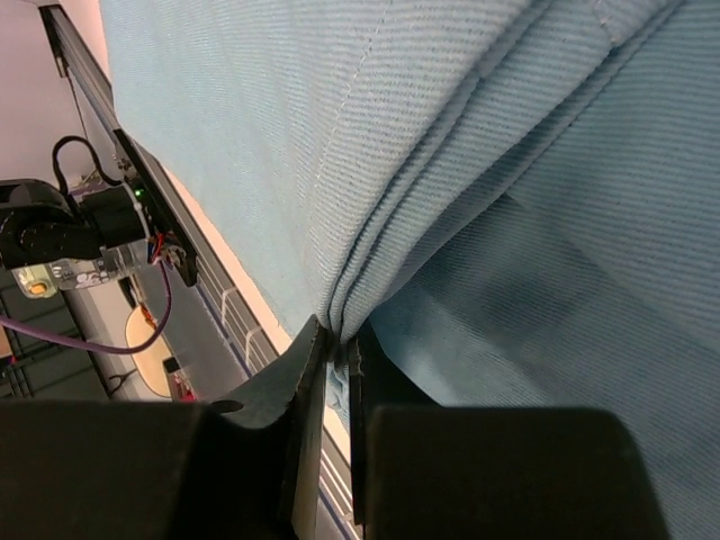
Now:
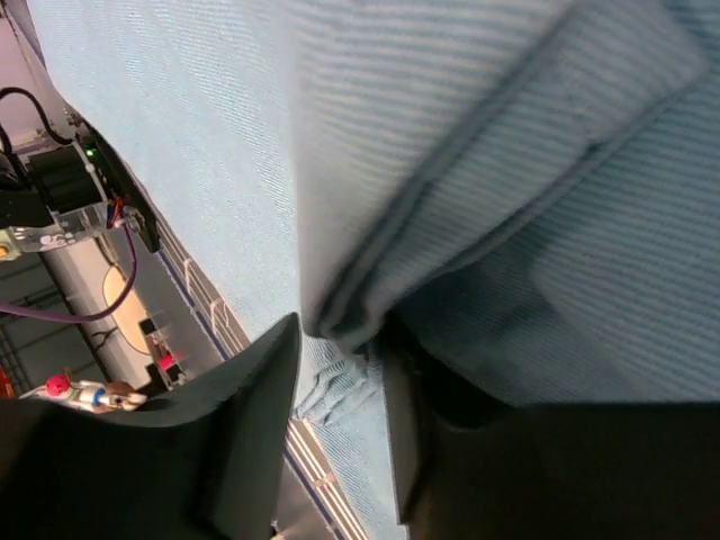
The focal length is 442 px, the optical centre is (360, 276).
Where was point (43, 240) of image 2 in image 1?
[79, 278]
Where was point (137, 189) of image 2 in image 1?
[179, 224]
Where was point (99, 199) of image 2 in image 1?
[143, 236]
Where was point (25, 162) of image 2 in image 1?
[79, 201]
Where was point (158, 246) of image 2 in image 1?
[195, 281]
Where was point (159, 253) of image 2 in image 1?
[196, 287]
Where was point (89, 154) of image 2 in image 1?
[137, 194]
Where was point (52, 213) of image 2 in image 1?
[100, 247]
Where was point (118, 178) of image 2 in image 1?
[163, 215]
